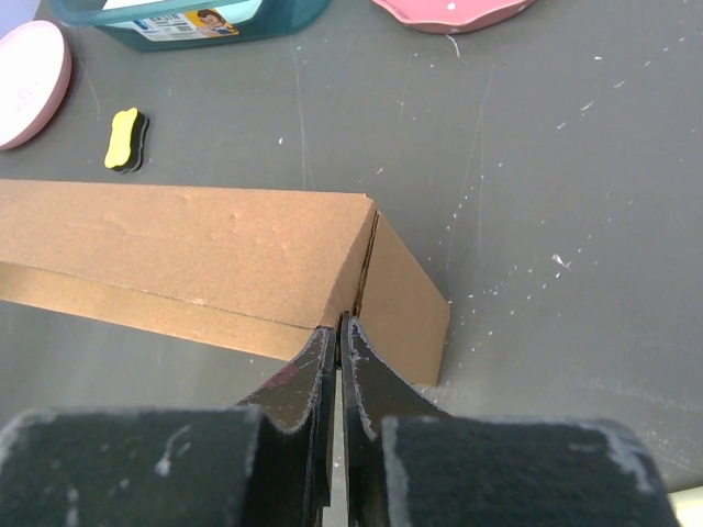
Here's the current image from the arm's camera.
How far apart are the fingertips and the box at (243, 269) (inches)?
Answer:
1.6 inches.
